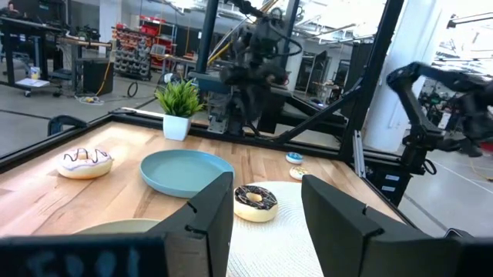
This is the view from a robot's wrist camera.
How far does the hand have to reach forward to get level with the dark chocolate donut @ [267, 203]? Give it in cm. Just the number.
24.2
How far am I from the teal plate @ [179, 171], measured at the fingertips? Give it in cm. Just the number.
37.9
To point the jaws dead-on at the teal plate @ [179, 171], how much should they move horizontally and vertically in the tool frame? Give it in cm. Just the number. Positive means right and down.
(-13.9, 15.2)
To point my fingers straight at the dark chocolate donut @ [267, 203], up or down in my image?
down
